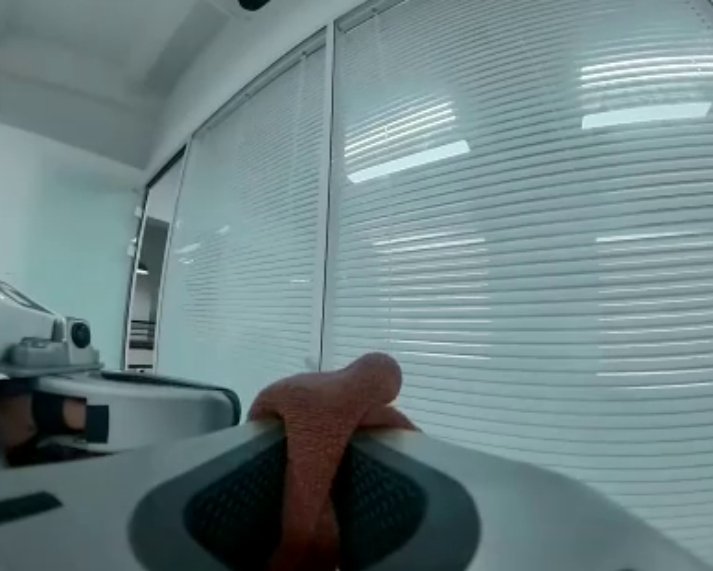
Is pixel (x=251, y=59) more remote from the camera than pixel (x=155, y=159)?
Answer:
nope
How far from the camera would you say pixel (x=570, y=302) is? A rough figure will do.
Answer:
42 centimetres
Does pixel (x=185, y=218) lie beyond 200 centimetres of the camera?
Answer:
nope
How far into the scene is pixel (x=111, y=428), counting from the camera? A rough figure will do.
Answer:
9 centimetres
